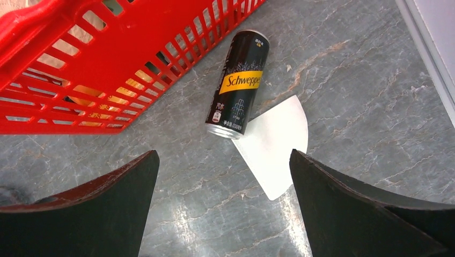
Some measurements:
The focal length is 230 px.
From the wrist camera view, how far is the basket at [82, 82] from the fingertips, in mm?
162
